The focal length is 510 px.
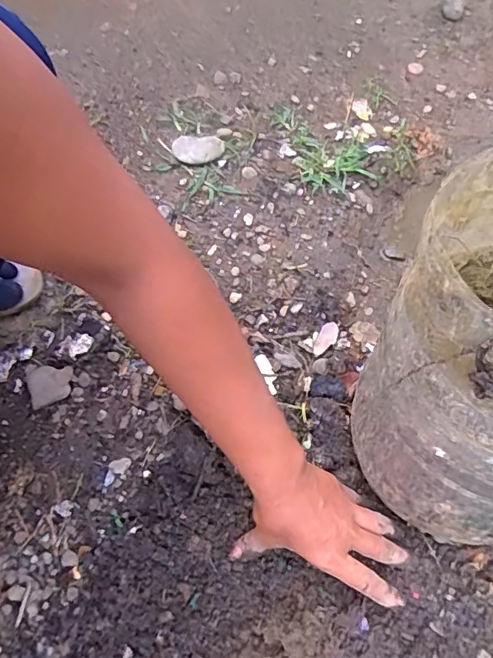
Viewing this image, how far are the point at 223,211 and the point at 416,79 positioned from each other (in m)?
0.388

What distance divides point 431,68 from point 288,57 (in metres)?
0.218

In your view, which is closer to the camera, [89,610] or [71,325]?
[89,610]

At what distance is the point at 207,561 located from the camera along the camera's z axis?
44.9 centimetres

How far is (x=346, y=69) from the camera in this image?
753 millimetres

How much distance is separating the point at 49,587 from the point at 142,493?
0.337 ft

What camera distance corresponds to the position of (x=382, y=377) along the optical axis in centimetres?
38.0

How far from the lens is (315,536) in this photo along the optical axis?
40.0 cm

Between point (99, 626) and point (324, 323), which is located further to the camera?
point (324, 323)

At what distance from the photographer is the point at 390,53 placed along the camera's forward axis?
0.781m

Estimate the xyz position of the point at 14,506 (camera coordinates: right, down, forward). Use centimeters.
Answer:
(-20.9, 16.0, 46.6)

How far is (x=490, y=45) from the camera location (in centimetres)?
80.0

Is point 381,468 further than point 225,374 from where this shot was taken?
Yes

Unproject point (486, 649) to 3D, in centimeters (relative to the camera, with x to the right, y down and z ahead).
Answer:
(19.6, 26.1, 41.7)

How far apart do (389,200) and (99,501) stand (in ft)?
1.643

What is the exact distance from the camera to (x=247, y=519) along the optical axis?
46.2 centimetres

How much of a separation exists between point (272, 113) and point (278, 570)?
57.1 centimetres

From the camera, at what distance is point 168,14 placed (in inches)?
31.30

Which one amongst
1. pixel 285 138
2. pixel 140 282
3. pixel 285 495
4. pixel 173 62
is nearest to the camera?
pixel 140 282

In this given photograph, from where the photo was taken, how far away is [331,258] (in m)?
0.596

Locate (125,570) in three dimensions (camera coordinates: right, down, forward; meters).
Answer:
(-0.098, 0.195, 0.416)

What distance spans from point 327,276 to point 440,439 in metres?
0.292

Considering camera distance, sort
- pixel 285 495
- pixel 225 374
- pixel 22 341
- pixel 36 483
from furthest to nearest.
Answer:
pixel 22 341, pixel 36 483, pixel 285 495, pixel 225 374
